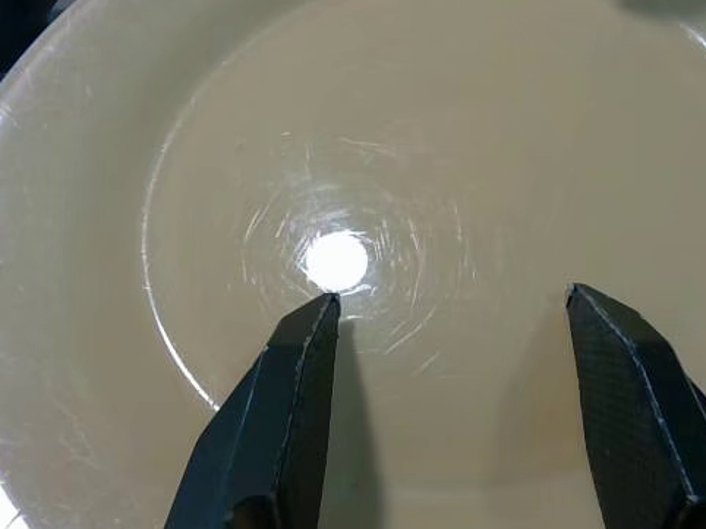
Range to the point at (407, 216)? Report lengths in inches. ~4.7 in
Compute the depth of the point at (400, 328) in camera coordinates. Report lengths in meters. ~0.111 m
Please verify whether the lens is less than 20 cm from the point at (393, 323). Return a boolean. True
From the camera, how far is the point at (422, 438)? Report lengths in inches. ~4.1 in
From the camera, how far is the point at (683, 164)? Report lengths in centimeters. ~11.5 cm
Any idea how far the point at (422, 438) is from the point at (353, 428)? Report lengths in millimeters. ~12 mm
